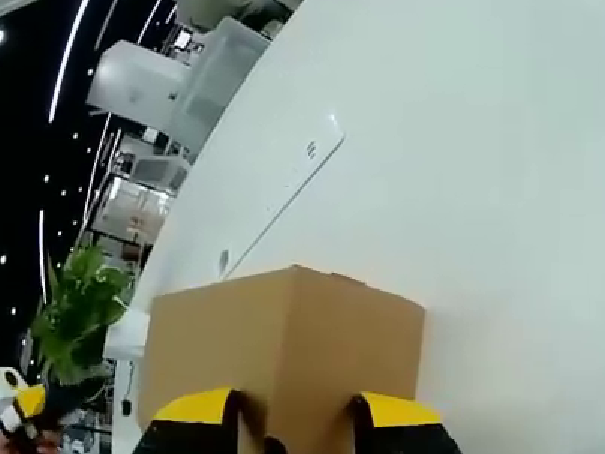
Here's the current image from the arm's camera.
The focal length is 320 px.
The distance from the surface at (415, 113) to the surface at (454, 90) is 0.04 m.
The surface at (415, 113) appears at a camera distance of 0.23 m.
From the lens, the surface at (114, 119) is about 4.91 m away.
